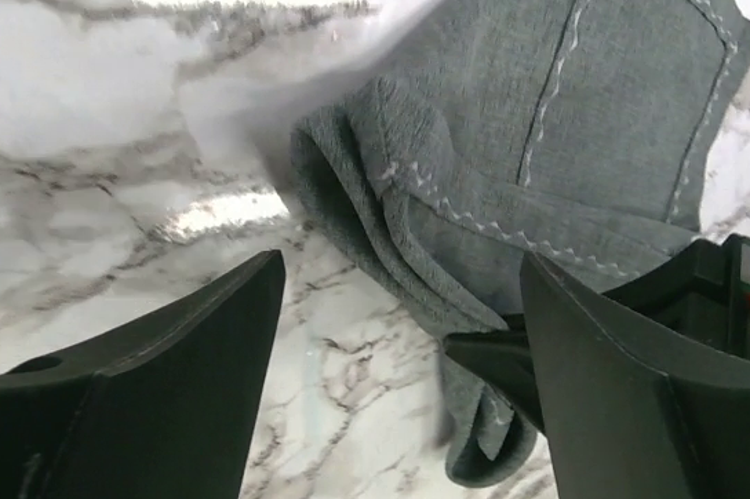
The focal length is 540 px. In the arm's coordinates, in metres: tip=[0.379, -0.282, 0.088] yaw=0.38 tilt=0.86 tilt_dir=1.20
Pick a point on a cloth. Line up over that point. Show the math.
Cloth: pixel (545, 117)
Spot straight below the gripper: (294, 207)
Offset right in the image ≈ 0.130 m
Offset up in the image ≈ 0.021 m
Image right, in the arm's axes = (cos(yaw), sin(yaw)) = (cos(0.38), sin(0.38)) = (0.929, 0.371)
Image up, in the arm's axes = (-sin(yaw), cos(yaw)) = (-0.371, 0.929)
Move = offset right · image right + offset up · image up = 0.130 · (0.929, 0.371) + 0.021 · (-0.371, 0.929) = (0.113, 0.068) m
Target = tip + move = (0.379, -0.282) + (0.113, 0.068) = (0.492, -0.214) m
Distance to move = √(0.113² + 0.068²) = 0.132 m
Lined up before moving (within 0.02 m)? 0.132 ≥ 0.02, so no
